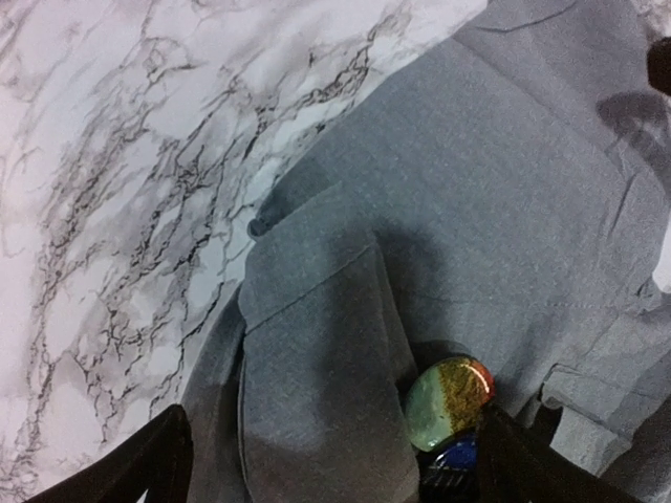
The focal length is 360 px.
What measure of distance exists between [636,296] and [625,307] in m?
0.012

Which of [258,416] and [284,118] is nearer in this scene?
[258,416]

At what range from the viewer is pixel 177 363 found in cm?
15.0

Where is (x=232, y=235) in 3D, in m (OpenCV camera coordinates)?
(-0.044, -0.005, 0.151)

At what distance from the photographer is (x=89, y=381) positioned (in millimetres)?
151

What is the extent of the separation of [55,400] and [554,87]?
320 millimetres

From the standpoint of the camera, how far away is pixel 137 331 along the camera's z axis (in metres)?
0.151

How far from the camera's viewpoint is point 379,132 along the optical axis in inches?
5.85

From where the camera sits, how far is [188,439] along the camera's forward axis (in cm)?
9.0

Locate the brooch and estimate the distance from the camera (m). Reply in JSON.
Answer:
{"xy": [449, 401], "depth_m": 0.128}

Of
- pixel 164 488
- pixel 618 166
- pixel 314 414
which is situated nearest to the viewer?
pixel 164 488

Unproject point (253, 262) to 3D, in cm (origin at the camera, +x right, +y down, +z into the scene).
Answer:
(-2.3, 0.5, 10.3)

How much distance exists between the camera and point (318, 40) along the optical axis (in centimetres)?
15.3

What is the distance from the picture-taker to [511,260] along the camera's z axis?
0.139 m

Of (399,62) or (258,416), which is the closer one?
(258,416)

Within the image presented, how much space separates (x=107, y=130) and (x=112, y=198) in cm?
3.8

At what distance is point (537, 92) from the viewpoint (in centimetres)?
14.3

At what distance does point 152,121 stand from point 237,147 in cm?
5.0
